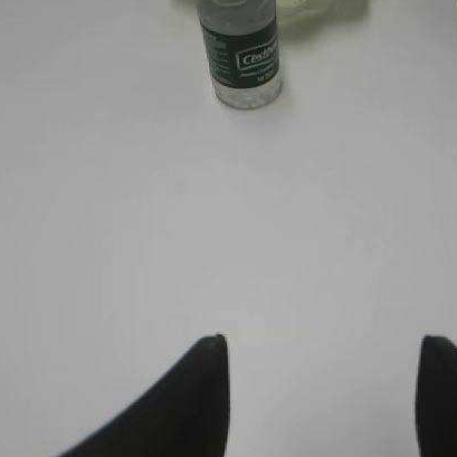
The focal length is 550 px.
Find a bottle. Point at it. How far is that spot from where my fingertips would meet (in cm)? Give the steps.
Where the fingertips would meet: pixel (322, 390), depth ≈ 12.0 cm
Bottle: pixel (236, 8), depth ≈ 38.8 cm
Ahead = object depth − fingertip depth = 38.8 − 12.0 = 26.8 cm
Right of the fingertips ≈ -5.4 cm
Down from the fingertips ≈ -19.0 cm
Total distance = √(ahead² + right² + down²) = √(26.8² + (-5.4)² + (-19.0)²) = 33.3 cm
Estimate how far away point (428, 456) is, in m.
0.109
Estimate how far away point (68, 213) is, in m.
0.407
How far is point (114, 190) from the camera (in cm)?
41.9
